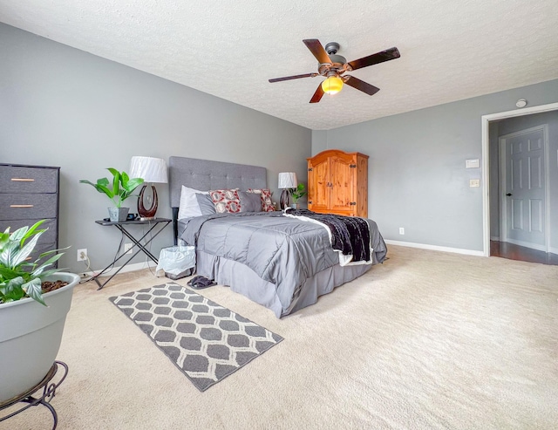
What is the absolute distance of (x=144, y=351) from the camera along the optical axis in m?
1.46

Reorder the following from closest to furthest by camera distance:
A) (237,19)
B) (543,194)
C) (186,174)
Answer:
(237,19)
(186,174)
(543,194)

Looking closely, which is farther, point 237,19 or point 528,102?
point 528,102

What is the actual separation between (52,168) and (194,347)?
208cm

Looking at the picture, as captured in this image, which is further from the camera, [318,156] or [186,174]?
[318,156]

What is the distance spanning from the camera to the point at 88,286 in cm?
248

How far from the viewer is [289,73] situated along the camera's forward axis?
3053 mm

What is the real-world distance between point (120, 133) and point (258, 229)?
2148 millimetres

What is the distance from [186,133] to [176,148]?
11.0 inches

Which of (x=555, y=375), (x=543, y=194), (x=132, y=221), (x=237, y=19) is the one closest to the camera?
(x=555, y=375)

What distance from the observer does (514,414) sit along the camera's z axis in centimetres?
104

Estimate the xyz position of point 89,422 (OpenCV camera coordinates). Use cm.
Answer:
(-77, 84, 100)

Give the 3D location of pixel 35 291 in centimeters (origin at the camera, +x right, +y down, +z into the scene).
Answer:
(-70, 22, 71)

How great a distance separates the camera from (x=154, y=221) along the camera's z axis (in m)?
2.83

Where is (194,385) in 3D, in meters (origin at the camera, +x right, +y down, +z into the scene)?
(-0.41, 0.82, 1.19)

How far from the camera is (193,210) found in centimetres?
318

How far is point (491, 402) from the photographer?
3.60 feet

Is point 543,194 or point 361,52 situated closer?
point 361,52

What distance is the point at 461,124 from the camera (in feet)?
12.9

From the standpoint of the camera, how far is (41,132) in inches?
95.3

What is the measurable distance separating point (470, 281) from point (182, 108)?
13.4 feet

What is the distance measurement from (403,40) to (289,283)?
8.41 ft

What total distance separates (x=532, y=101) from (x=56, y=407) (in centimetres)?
555
